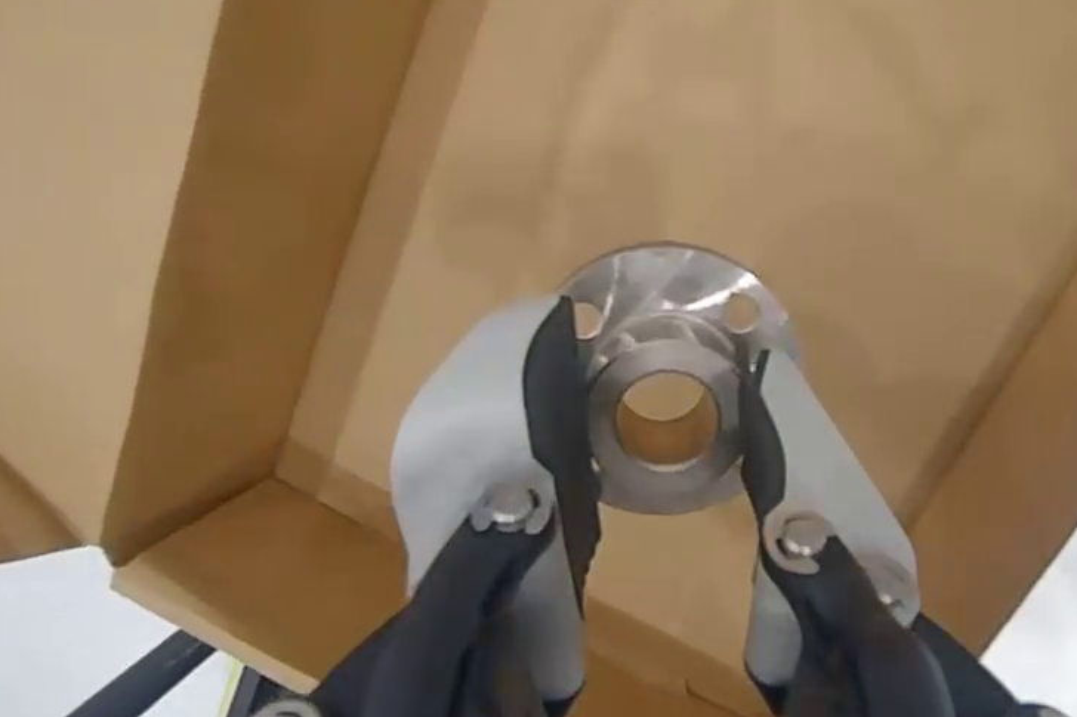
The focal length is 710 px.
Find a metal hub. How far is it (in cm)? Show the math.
Pixel: (657, 305)
Endpoints: (665, 244), (712, 503)
Span in the image = sqrt((712 - 665)**2 + (503 - 244)**2) = 263 px
Actual span ~ 5.1 cm
Depth = focal length * actual span / span in the image = 710 * 5.1 / 263 = 13.8 cm
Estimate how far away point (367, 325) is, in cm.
22.5
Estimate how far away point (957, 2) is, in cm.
18.1
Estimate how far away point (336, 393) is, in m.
0.231
